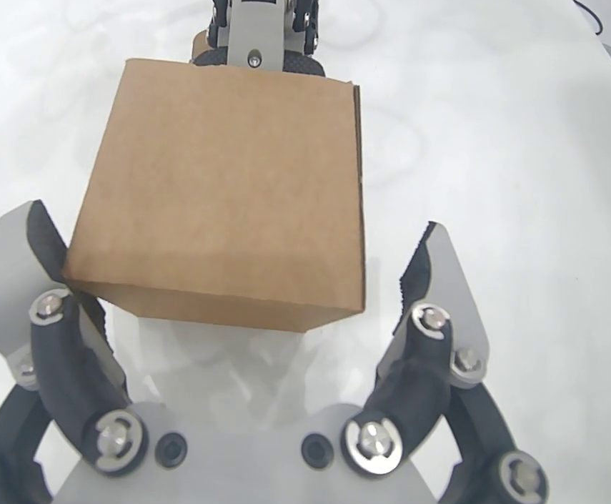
which one is more distant the carton seen at (222, 182) or the spot at (305, 372)
Reply in plain English.
The spot at (305, 372), it's more distant.
Find the depth of the spot at (605, 446). Reply in plain English.
Roughly 18.3 cm from the viewpoint.
What depth would a depth sensor at the camera report for the spot at (13, 14)? Reply in plain English.
19.0 cm or so.
Need to know how much deeper the spot at (464, 72) is than the spot at (7, 145). Reply in plain English.
Roughly 8.0 cm.
Report the point-to-point distance between the spot at (13, 14) and the carton seen at (222, 182). Reply in plain English.
Approximately 25.6 cm.
what is distance of the spot at (138, 377) to the camera
Reply in plain English.
About 14.9 cm from the camera.
